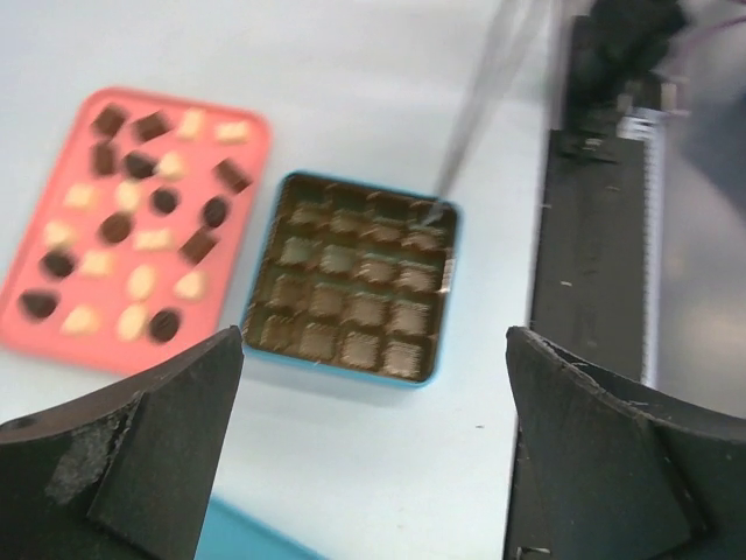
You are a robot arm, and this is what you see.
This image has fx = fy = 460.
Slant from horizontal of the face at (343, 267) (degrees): 1
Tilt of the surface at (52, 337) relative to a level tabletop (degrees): 1
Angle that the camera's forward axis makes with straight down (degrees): 16
